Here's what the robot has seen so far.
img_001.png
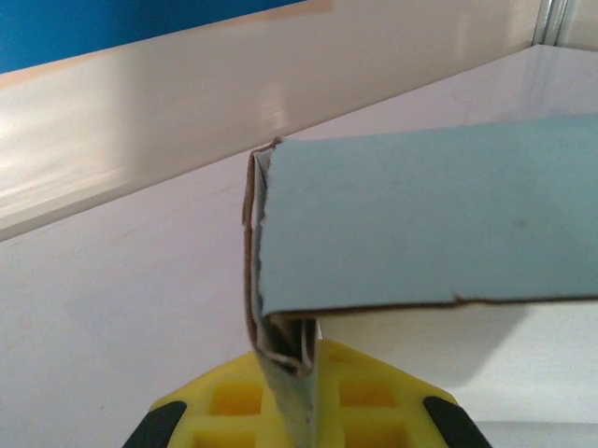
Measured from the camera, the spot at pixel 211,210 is 13.0 inches away.
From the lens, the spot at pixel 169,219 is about 12.9 inches away.
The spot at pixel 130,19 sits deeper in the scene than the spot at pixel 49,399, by 5.1 inches.
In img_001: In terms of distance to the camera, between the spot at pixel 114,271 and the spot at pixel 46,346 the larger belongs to the spot at pixel 114,271.
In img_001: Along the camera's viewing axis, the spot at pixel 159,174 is 16.3 inches out.
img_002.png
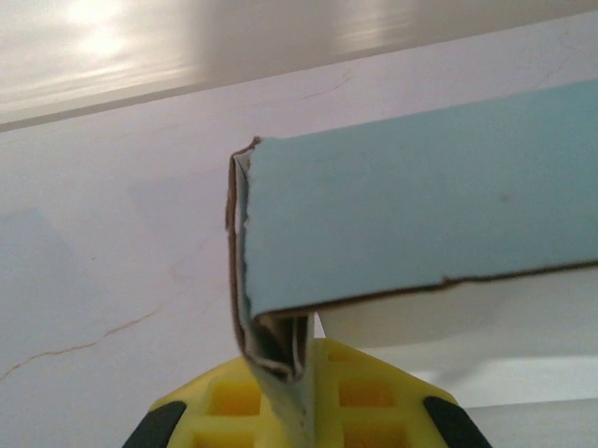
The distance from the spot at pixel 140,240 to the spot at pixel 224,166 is 3.4 inches.
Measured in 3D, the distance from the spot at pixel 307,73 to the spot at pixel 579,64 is 10.0 inches.
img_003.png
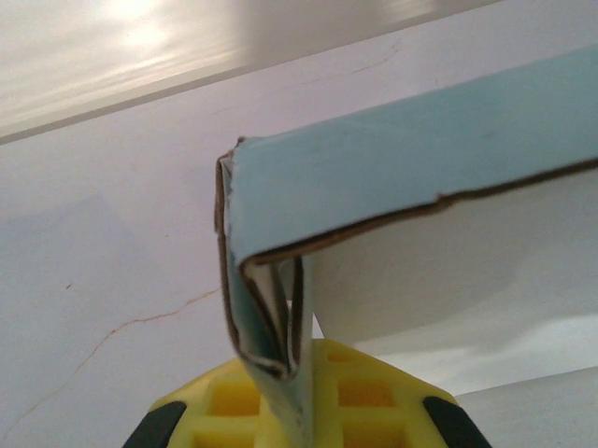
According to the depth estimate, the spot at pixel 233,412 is 2.6 inches from the camera.
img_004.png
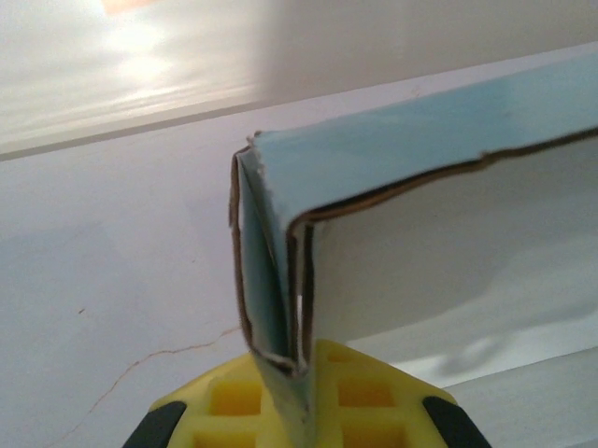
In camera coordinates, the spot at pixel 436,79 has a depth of 15.7 inches.
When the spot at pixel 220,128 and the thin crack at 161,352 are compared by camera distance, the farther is the spot at pixel 220,128.
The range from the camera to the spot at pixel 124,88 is 16.1 inches.
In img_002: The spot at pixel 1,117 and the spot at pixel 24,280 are 11.6 inches apart.
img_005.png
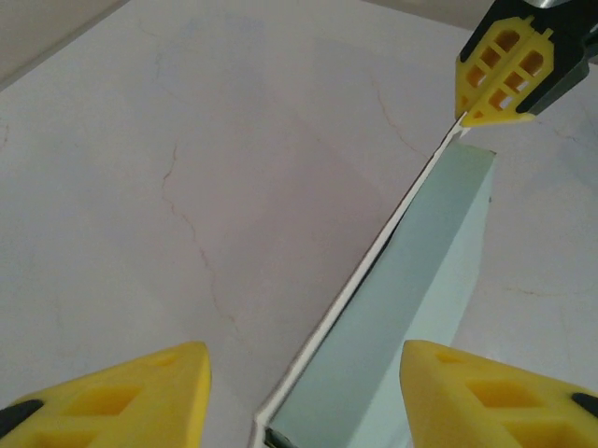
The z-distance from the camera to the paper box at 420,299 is 6.5 inches.
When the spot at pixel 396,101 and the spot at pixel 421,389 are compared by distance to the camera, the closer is the spot at pixel 421,389.
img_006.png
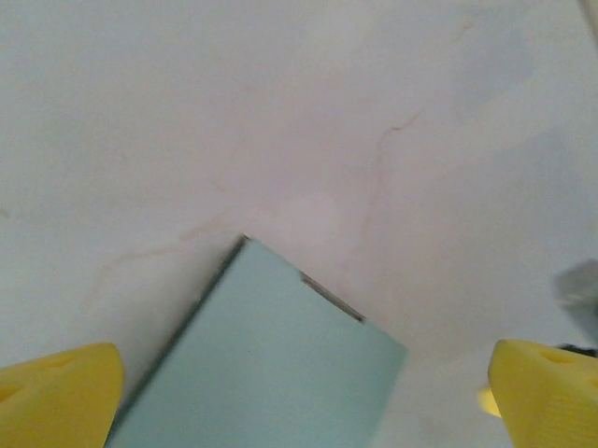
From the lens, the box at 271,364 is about 8.0 inches away.
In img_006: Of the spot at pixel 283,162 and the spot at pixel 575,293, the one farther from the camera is the spot at pixel 283,162.
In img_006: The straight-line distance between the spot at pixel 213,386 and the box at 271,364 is 1.3 inches.
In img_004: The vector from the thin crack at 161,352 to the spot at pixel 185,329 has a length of 0.6 inches.
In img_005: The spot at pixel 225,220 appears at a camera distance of 13.3 inches.
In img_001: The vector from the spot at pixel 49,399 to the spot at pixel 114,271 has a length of 4.0 inches.
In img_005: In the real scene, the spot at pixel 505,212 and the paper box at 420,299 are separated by 10.2 inches, point to point.
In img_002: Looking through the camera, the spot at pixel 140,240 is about 9.3 inches away.
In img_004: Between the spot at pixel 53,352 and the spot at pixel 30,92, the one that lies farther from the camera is the spot at pixel 30,92.
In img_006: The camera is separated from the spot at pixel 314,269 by 10.5 inches.
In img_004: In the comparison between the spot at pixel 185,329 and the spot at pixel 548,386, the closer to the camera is the spot at pixel 548,386.
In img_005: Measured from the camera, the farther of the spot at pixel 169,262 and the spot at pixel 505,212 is the spot at pixel 505,212.
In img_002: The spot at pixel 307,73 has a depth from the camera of 15.4 inches.
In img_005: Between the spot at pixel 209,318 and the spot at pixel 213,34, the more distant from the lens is the spot at pixel 213,34.
